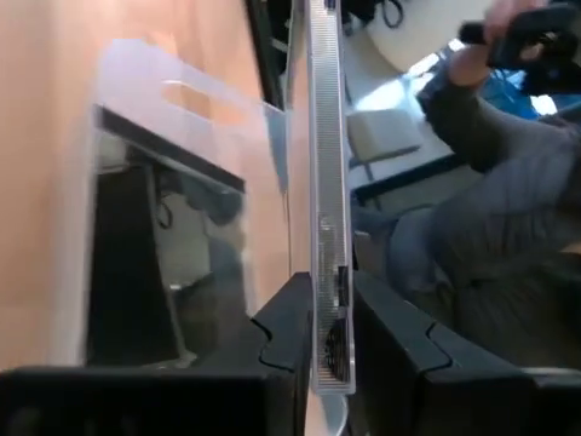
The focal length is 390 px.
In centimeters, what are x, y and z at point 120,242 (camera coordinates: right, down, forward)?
(-10.0, 1.5, 22.7)

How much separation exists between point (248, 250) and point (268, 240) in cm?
2.6

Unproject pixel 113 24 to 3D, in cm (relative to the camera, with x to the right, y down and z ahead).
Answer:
(-13.3, -14.5, 28.9)

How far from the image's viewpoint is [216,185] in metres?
0.29

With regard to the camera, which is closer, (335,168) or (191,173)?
(335,168)

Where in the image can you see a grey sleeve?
[519, 133]

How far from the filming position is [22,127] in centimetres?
21.8

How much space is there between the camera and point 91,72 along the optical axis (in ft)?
0.86

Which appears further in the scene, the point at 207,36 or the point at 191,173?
the point at 207,36

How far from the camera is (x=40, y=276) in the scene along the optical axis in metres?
0.20

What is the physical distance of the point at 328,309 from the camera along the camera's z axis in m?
0.09

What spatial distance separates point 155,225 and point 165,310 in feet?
0.17

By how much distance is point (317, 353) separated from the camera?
89 mm

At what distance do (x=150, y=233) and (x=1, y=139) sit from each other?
0.308ft

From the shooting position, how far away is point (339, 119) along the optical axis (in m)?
0.10

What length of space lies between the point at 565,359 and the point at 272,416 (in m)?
0.56

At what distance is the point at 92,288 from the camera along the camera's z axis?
0.21 meters

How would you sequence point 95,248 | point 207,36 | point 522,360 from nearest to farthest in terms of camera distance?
1. point 95,248
2. point 207,36
3. point 522,360
